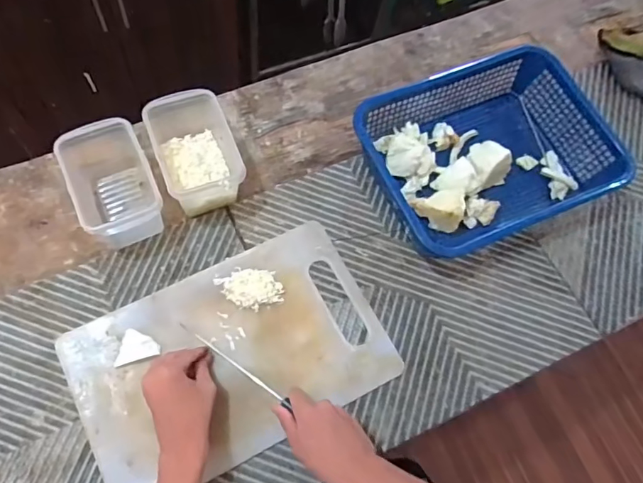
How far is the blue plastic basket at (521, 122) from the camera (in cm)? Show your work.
Endpoints: (383, 192), (590, 102)
Real size ≈ 33.3 cm
Size in the image = √((590 − 383)² + (192 − 102)²) = 226 px
Focal length ≈ 470 px
Distance = focal length × real size / size in the image = 470 × 33.3 / 226 = 69.3 cm
